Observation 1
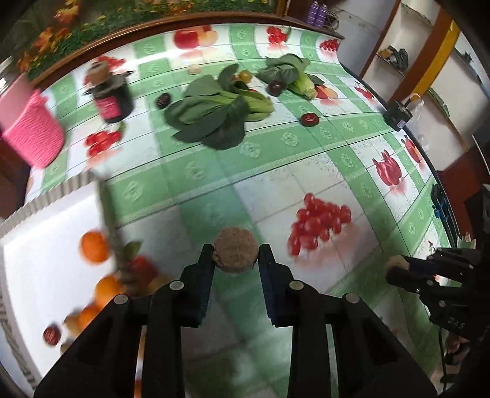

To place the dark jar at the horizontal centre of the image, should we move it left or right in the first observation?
right
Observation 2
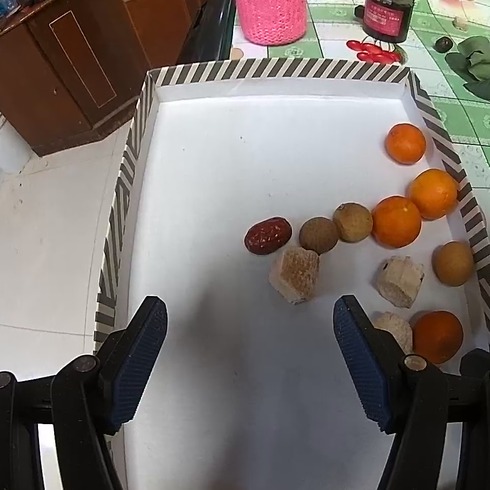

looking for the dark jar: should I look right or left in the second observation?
right
